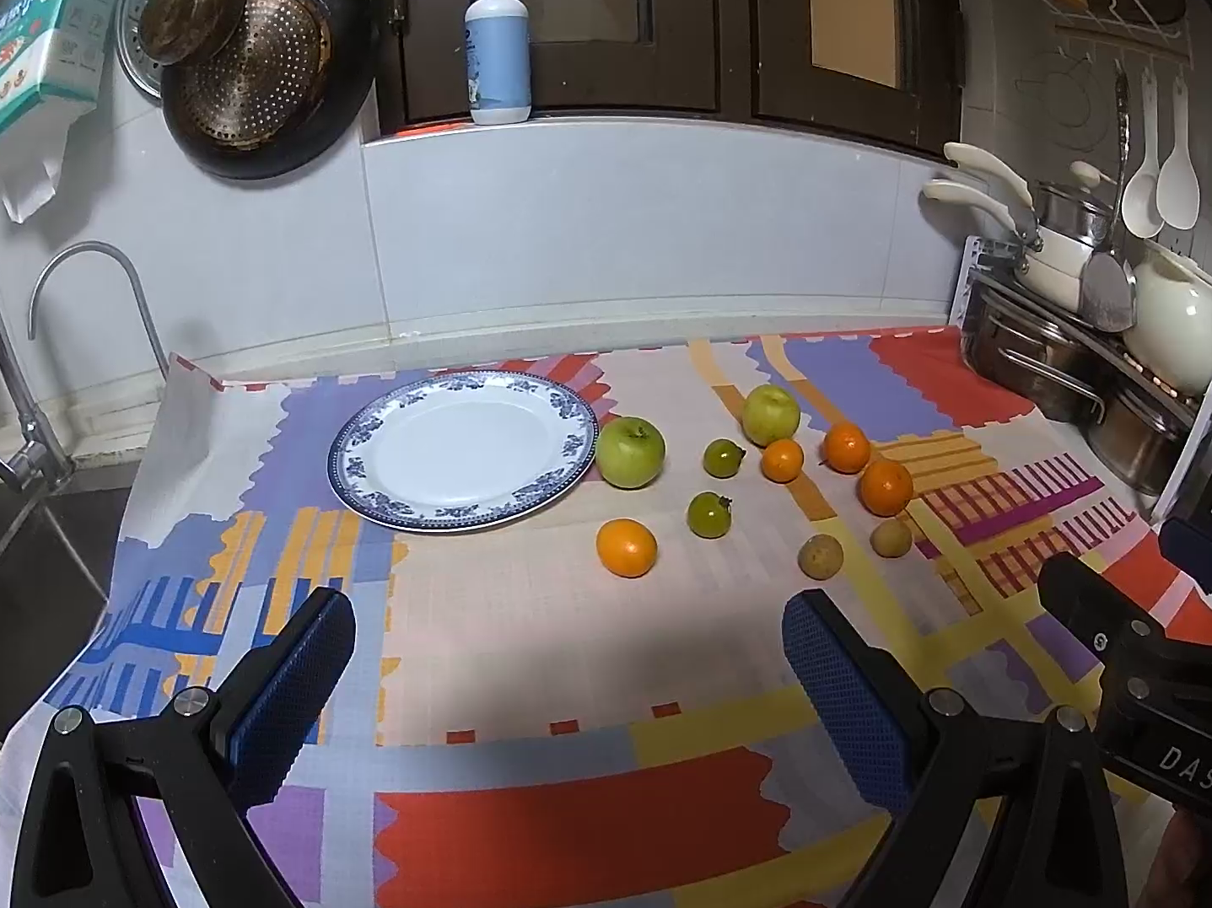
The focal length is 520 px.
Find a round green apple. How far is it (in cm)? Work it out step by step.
Location: (627, 453)
Edge pixels: (630, 416), (630, 488)
Apparent span = 488 − 416 = 72 px
Actual span ≈ 4.9 cm
Distance from the camera = focal length × actual span / apparent span = 520 × 4.9 / 72 = 35.4 cm
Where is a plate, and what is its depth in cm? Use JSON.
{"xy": [464, 448], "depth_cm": 41.1}
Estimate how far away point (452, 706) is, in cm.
23.2
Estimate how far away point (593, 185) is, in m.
0.449
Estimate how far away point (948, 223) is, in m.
0.495
